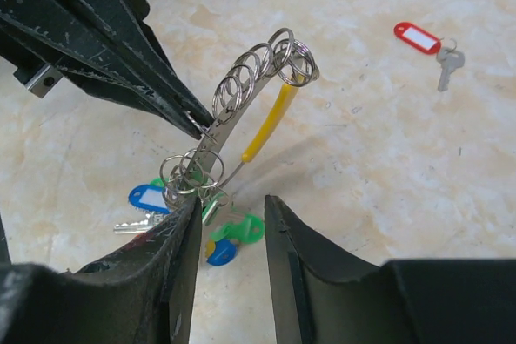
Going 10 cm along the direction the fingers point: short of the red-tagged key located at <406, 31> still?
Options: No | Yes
Yes
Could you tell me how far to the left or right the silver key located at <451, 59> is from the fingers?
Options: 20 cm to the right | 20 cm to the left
20 cm to the right
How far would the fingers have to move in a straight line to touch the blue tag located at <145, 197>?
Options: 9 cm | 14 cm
14 cm
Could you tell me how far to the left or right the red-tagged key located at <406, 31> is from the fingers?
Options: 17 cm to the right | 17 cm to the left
17 cm to the right
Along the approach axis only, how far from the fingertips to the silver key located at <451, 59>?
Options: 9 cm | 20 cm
20 cm
